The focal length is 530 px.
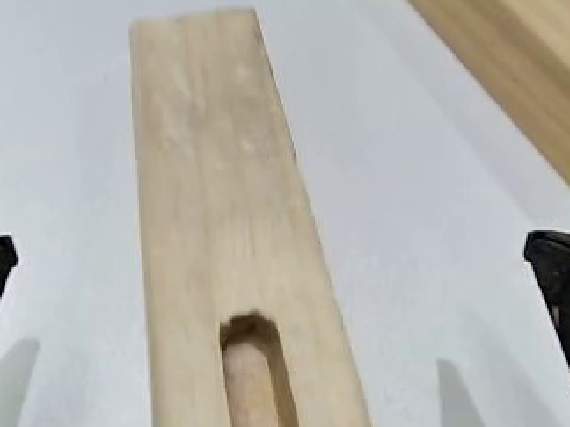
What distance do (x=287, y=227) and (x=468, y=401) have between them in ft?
0.187

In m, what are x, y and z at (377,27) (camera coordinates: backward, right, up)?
(-0.189, 0.033, 0.065)

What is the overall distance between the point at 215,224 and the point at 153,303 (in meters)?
0.020

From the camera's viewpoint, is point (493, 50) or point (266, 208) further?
point (493, 50)

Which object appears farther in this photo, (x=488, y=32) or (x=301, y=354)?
(x=488, y=32)

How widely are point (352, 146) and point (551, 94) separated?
0.063m

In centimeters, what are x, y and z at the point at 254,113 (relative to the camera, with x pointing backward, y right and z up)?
(-12.8, -0.7, 2.4)

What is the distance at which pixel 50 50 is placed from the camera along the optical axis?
166 millimetres

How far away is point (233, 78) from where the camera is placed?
0.135 metres

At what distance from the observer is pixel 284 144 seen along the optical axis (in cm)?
12.2

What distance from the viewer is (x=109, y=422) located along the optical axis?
0.109m

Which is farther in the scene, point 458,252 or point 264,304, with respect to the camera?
point 458,252

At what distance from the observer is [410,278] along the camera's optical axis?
0.436 feet

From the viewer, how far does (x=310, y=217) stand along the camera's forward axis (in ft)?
0.361

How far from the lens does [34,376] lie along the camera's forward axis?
0.110 metres

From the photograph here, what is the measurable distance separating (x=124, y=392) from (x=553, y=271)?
3.43 inches

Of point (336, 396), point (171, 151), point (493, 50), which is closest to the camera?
point (336, 396)

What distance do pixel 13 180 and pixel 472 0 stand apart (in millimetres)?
152

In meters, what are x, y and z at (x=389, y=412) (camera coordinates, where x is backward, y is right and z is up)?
(-0.114, 0.023, -0.044)

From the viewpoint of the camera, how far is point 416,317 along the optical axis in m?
0.126

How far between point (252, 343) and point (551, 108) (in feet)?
0.402

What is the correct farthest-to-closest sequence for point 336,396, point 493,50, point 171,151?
point 493,50 > point 171,151 > point 336,396

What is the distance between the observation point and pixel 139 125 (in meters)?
0.125
